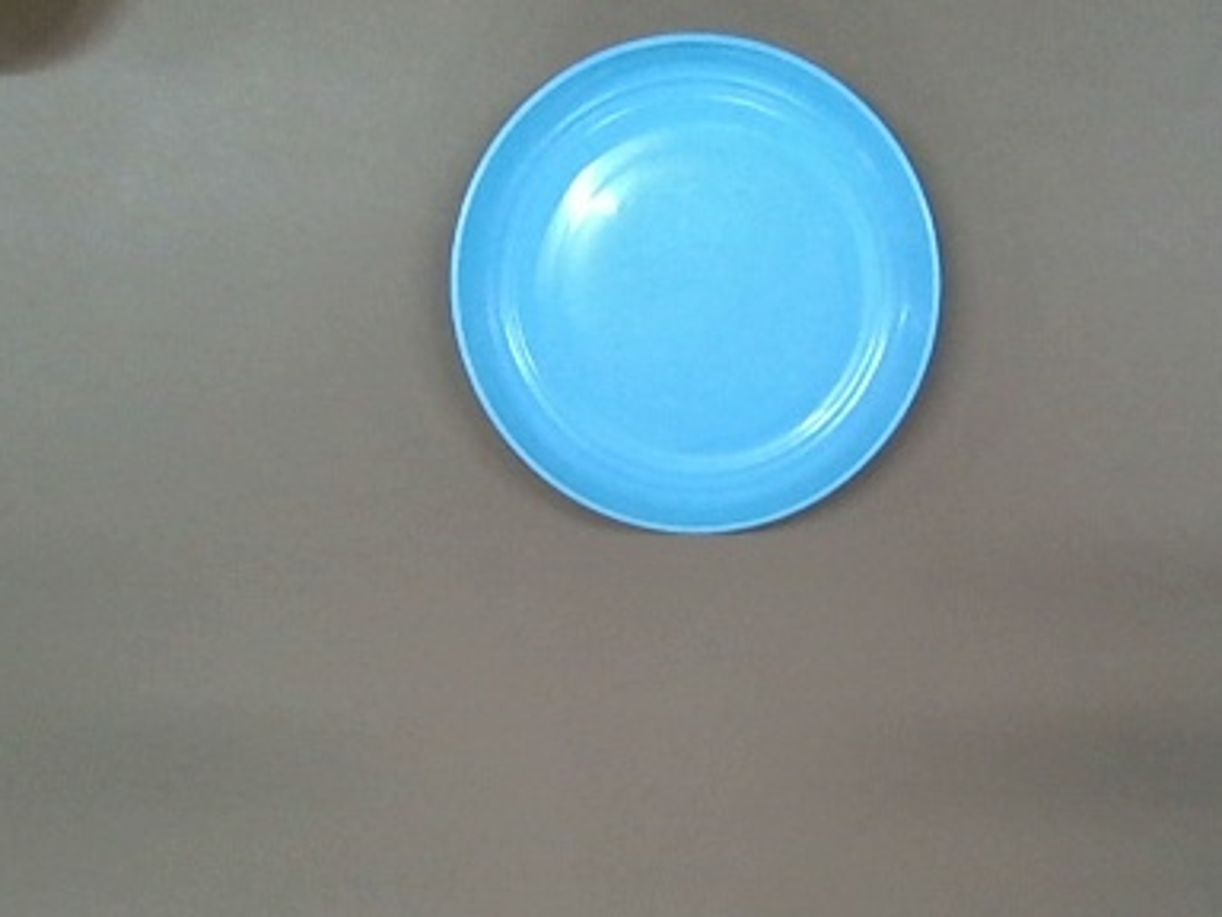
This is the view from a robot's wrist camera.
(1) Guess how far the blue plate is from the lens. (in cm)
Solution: about 51.2 cm
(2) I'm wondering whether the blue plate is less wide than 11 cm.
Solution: no
